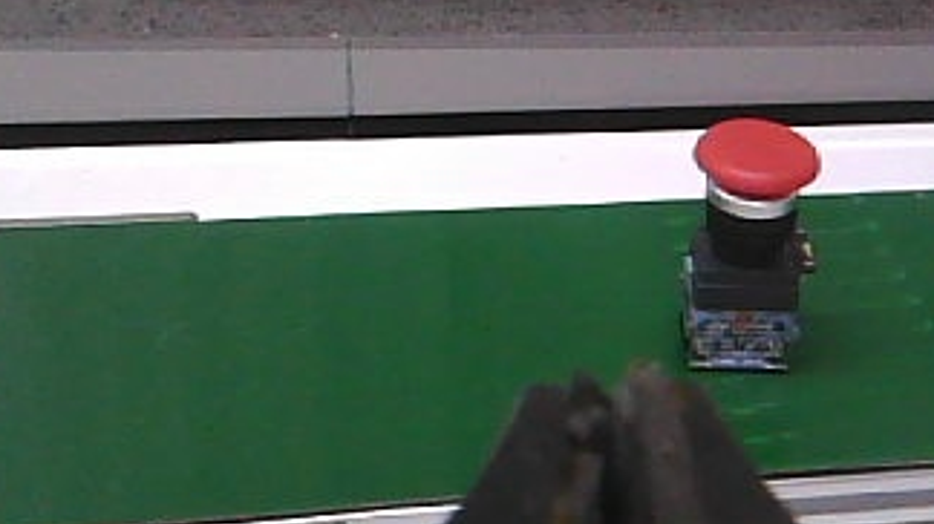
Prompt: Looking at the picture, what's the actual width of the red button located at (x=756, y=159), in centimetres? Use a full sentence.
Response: The true width of the red button located at (x=756, y=159) is 3.7 centimetres.

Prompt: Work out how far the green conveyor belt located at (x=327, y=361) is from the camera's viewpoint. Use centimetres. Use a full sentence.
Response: The green conveyor belt located at (x=327, y=361) has a depth from the camera of 44.5 centimetres.

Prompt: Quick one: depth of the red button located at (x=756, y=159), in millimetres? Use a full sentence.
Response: In this image, the depth of the red button located at (x=756, y=159) is roughly 421 millimetres.

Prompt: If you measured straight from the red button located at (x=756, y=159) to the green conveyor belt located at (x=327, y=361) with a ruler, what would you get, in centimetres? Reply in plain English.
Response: Straight-line distance, the red button located at (x=756, y=159) to the green conveyor belt located at (x=327, y=361): 14.9 centimetres.

